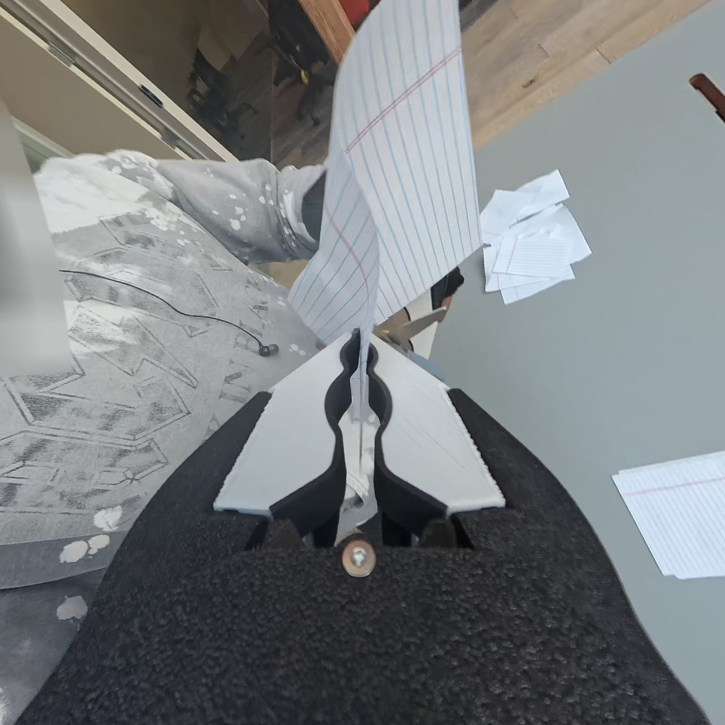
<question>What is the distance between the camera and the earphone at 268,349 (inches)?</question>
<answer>13.6 inches</answer>
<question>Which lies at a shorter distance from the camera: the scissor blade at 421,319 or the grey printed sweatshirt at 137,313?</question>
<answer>the scissor blade</answer>
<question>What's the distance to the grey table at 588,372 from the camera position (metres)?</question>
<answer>0.521 metres</answer>
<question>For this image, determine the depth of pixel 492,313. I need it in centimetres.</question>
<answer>65.0 centimetres</answer>
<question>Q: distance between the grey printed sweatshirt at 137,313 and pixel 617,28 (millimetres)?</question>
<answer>2443 millimetres</answer>
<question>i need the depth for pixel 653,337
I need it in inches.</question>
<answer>19.1 inches</answer>
